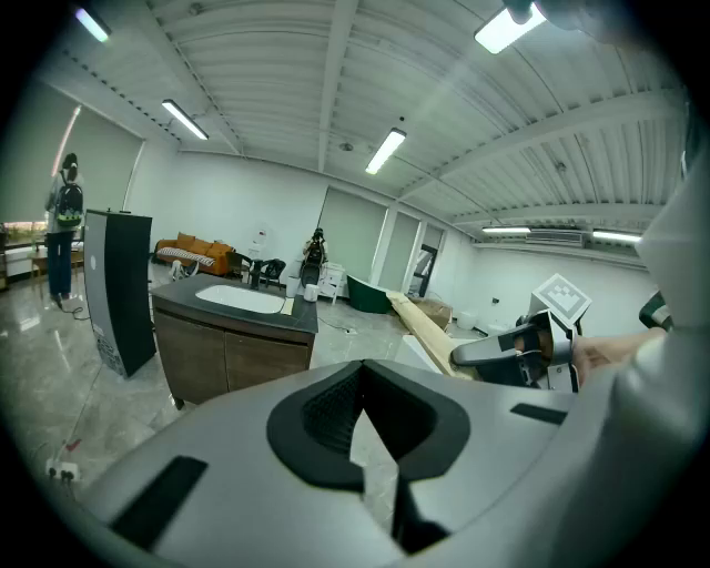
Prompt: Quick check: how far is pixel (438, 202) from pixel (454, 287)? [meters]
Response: 2.58

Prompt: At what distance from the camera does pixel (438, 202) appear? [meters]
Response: 3.56

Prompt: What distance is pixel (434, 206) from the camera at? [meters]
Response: 3.89

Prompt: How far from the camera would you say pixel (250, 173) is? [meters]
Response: 2.96

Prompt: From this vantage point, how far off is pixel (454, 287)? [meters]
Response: 4.69

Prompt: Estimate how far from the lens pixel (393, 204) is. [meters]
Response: 3.93

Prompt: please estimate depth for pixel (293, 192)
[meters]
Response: 3.34

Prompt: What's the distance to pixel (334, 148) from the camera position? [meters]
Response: 2.51

